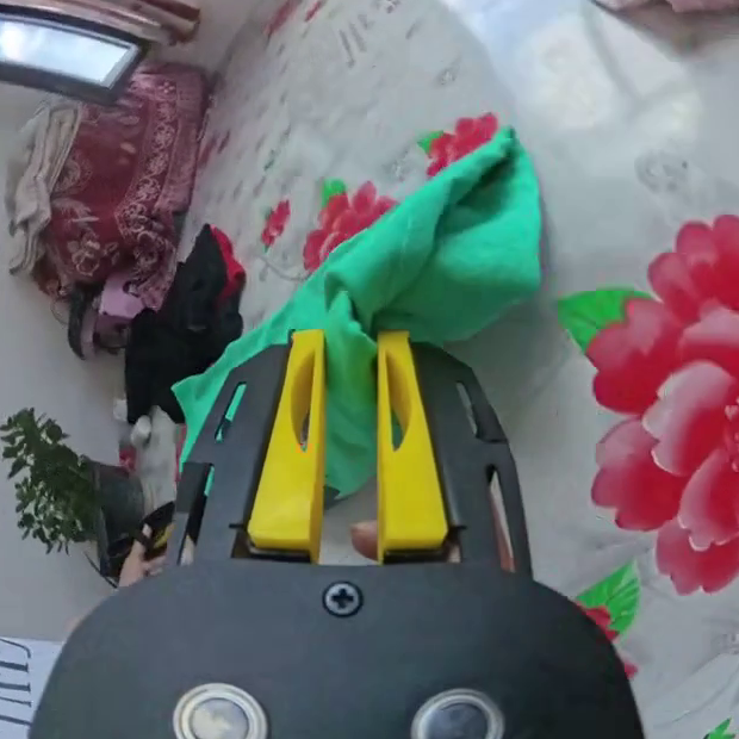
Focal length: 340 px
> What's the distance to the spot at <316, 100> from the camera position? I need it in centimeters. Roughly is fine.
Close to 41 cm.
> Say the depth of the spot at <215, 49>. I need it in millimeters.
859 mm from the camera.
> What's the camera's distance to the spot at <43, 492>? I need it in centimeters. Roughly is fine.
Close to 57 cm.
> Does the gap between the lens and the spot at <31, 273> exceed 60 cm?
Yes
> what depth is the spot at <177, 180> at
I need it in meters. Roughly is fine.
It's roughly 0.86 m from the lens.
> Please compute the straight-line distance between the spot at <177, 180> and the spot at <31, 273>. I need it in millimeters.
My estimate is 751 mm.
